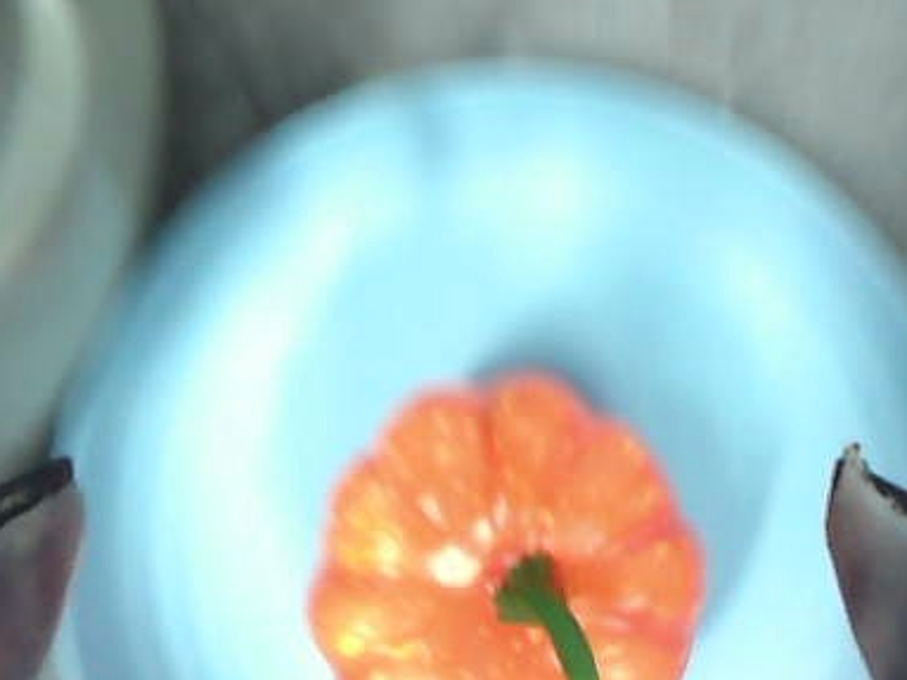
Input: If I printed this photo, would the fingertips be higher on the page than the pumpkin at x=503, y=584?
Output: yes
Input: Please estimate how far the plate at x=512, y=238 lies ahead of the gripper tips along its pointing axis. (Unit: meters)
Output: 0.135 meters
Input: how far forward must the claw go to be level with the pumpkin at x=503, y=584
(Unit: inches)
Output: 1.8 inches
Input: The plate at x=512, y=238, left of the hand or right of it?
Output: right
